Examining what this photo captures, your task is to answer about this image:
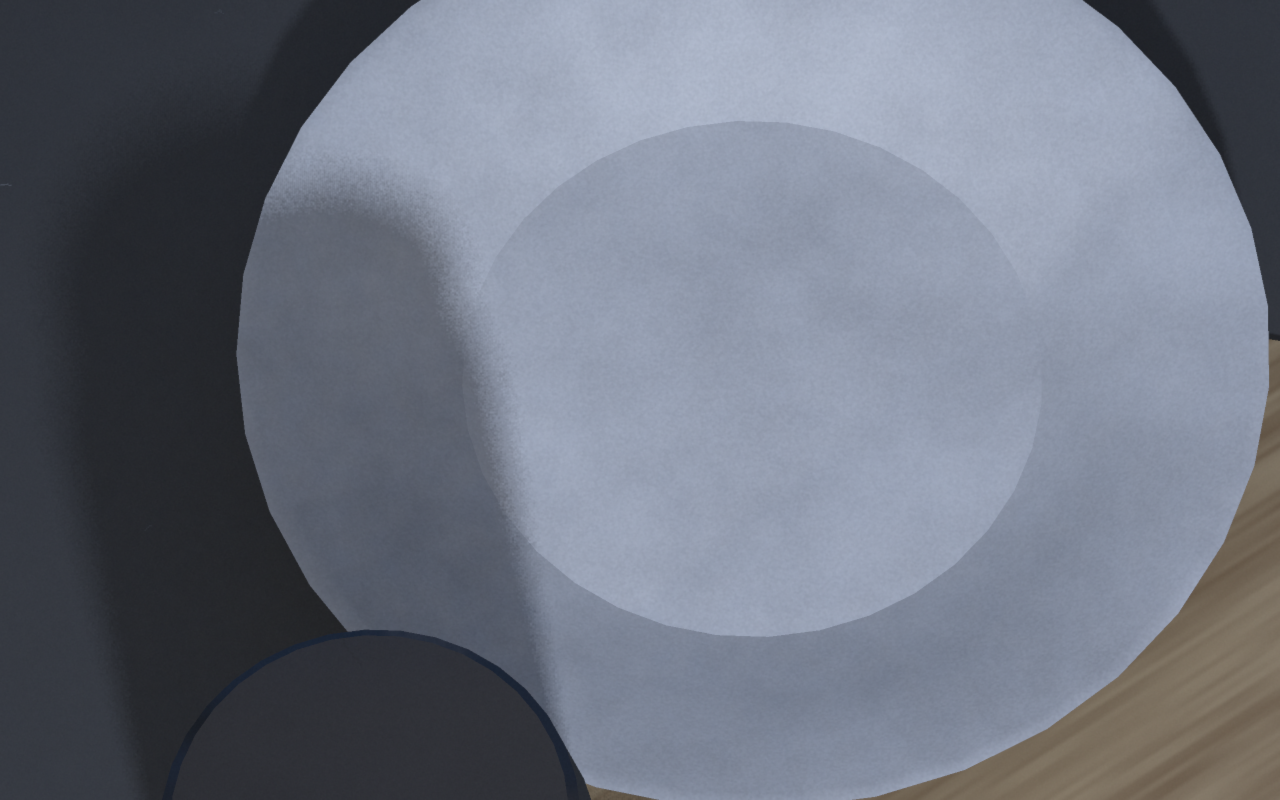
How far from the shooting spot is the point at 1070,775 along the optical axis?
100.7cm

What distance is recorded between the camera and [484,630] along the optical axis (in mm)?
1008

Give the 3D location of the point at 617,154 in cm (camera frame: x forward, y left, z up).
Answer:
(106.6, 0.5, 5.1)

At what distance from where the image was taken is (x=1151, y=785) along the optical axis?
1005mm

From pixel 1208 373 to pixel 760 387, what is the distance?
90 mm

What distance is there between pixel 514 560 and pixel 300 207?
86 millimetres

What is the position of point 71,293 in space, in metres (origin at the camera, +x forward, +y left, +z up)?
(1.060, 0.117, 0.022)

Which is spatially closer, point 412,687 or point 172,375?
point 412,687

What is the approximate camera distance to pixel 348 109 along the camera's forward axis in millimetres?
1052

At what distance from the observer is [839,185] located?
1062mm

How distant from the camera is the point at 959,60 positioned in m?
1.06

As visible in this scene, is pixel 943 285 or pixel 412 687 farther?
pixel 943 285

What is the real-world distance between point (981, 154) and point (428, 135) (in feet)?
0.37

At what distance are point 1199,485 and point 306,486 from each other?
17.6 cm

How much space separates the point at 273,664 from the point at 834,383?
7.54 inches

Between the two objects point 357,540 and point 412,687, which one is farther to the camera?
point 357,540

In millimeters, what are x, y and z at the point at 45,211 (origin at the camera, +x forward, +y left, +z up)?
(1069, 123, 39)

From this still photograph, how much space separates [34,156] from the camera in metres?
1.07

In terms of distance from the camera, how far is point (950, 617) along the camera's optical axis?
1.01 metres

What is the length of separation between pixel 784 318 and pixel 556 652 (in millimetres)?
90

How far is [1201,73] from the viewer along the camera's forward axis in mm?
1080
